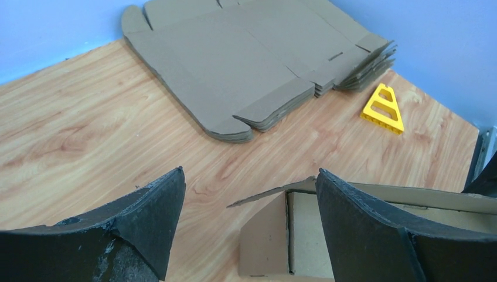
Vertical direction of the cardboard at (233, 55) from the box at (283, 251) in the frame: up
Compared with the box at (283, 251), the cardboard at (233, 55) is, in distance from the camera, farther.
As seen in the photo, from the box at (283, 251) the gripper is off to the left.
The gripper backs away from the cardboard at (233, 55) by moving to the right.
